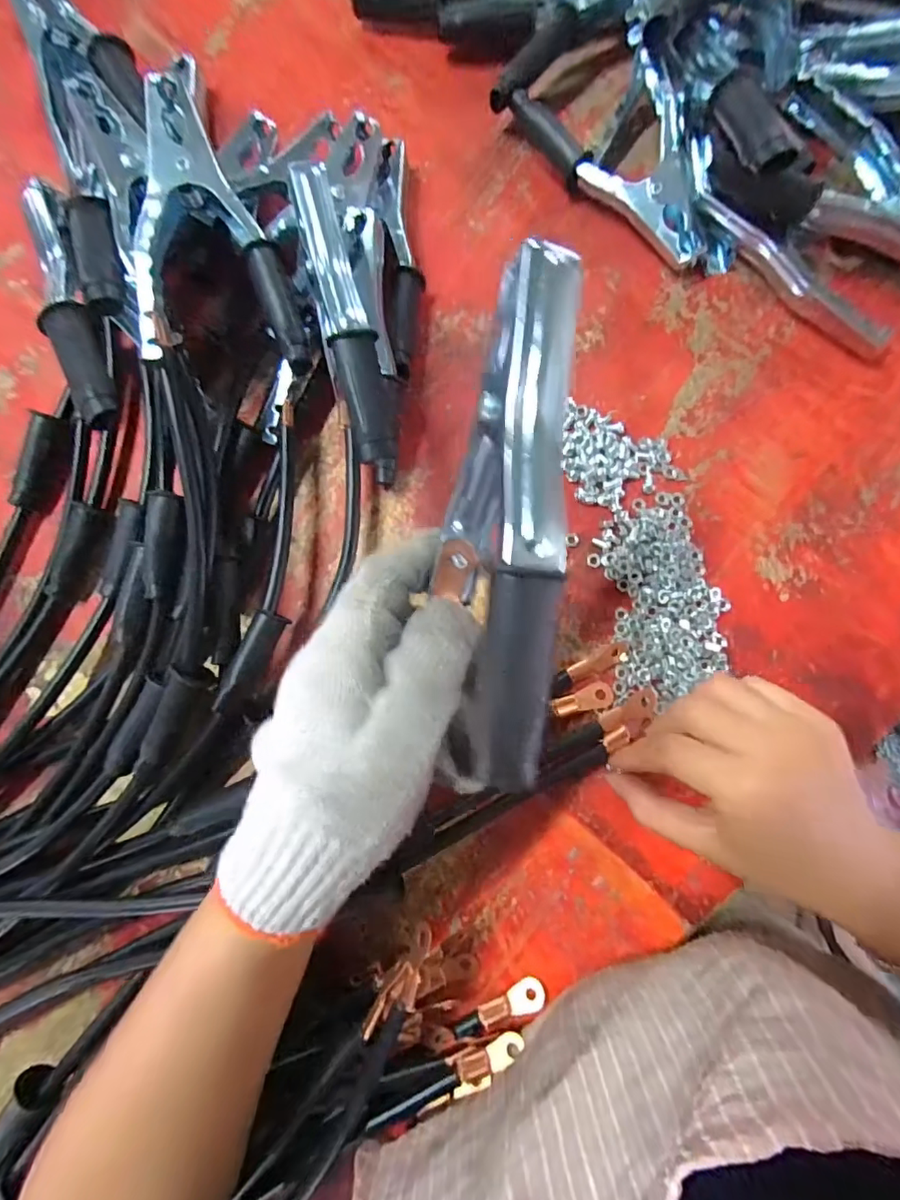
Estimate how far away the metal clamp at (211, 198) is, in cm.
26.0
